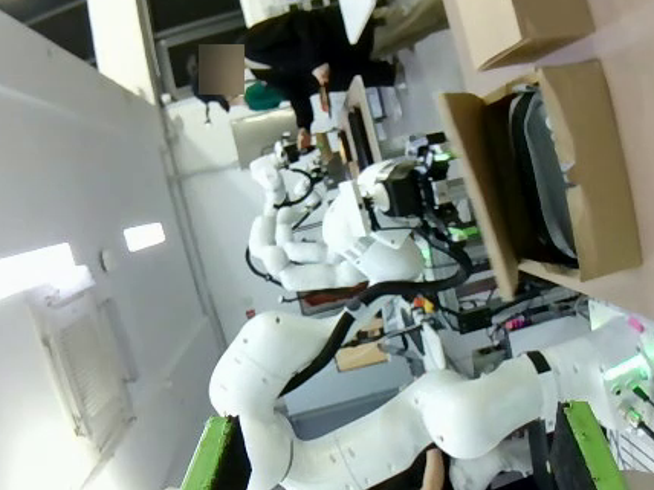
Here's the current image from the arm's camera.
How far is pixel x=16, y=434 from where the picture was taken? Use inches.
Looks like 80.7 in.

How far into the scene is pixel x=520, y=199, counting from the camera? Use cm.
74.8 cm, roughly.

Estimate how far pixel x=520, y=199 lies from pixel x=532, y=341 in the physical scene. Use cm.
That's roughly 198.8 cm.

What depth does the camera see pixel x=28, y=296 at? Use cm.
It's 249.2 cm away.

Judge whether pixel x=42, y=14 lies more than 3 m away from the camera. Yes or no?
Yes

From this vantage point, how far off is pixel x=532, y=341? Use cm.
I'd estimate 252.7 cm.

